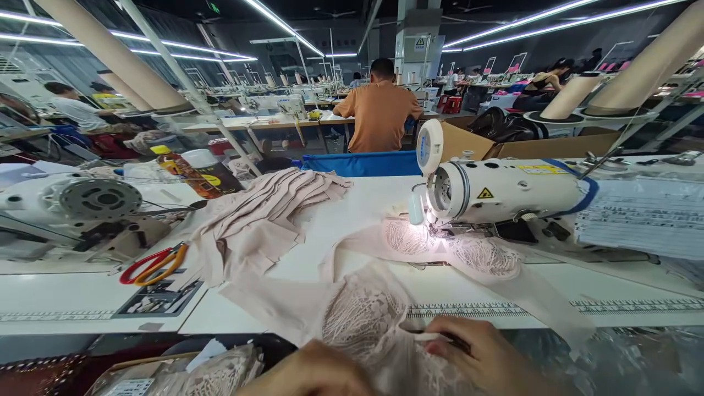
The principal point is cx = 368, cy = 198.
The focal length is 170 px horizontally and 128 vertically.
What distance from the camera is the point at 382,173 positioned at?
938 mm

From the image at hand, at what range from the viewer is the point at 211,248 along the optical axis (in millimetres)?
378

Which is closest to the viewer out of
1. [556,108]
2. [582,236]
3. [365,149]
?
[582,236]

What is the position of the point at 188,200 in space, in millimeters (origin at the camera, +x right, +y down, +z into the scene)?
(-619, 11, 597)

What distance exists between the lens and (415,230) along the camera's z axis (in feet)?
1.334

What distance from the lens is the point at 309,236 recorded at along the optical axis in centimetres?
42.3

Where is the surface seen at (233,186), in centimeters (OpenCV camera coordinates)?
(-43.4, -4.9, 55.6)

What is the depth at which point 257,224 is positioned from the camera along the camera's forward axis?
38.0 cm

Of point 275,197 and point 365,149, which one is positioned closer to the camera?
point 275,197

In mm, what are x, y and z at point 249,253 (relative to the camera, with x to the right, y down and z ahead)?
(-259, 160, 376)

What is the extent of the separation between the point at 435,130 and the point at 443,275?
34.3 centimetres

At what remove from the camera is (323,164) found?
2.776 ft

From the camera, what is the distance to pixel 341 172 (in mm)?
902

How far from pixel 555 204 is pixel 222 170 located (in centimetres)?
72.3

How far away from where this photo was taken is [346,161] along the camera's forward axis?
0.878 metres

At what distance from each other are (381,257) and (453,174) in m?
0.263

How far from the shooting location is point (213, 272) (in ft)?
1.159

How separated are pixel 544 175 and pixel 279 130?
1.938 metres

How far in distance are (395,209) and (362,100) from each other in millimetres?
1045

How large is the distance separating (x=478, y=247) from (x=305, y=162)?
0.795 metres

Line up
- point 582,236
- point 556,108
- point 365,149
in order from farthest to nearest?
point 365,149
point 556,108
point 582,236
